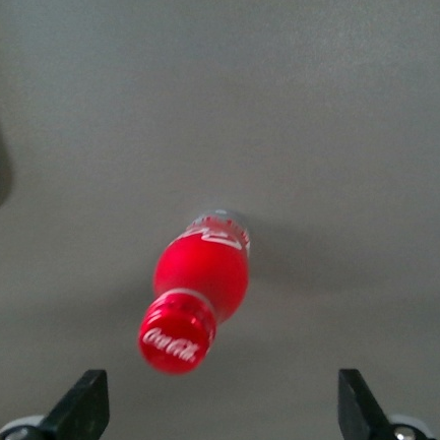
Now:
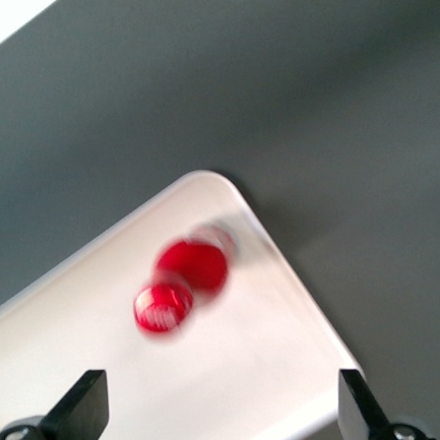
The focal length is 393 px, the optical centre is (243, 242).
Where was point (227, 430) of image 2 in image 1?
out of view
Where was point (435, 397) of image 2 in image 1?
[82, 247]
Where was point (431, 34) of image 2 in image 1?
out of view
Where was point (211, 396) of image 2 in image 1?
out of view
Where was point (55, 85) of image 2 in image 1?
out of view
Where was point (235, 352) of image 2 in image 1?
out of view
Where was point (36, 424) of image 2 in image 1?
on the gripper
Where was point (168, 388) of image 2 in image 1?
out of view
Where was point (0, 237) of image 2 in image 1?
out of view
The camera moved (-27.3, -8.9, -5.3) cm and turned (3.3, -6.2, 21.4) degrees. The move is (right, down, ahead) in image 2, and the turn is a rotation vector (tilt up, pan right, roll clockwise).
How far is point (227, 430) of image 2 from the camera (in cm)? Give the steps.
Match in image 1: out of view, so can't triangulate
Depth ≈ 39.4 cm
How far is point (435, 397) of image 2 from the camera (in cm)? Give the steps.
Match in image 1: (82, 247)
Lens distortion: small
With the camera's turn undone = (82, 247) rotated by (-3.3, 6.2, -21.4) degrees = (144, 318)
Shift in x = 144 - 435 = -291 px
Pixels from centre = 144 - 243 = -99 px
Depth = (focal length × move right - pixels from centre × move ahead) / shift = (393 × (-27.3) - (-99) × (-5.3)) / (-291) = (-10728.9 - 524.7) / (-291) = -11253.6 / (-291) = 38.7 cm
